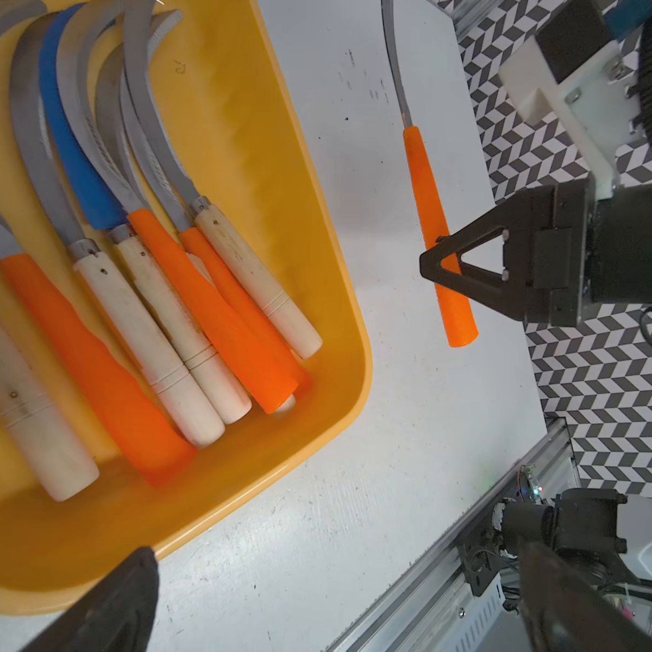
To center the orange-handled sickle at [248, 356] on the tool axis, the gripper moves 4.0 cm left and 2.8 cm down.
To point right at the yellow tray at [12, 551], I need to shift 14.3 cm left and 7.4 cm down.
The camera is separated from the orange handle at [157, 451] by 21.9 cm.
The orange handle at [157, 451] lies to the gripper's left.
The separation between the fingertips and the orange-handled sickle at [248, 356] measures 15.4 cm.
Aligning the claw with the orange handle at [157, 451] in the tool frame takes 9.2 cm left and 6.6 cm down.
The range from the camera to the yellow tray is 17.4 cm.
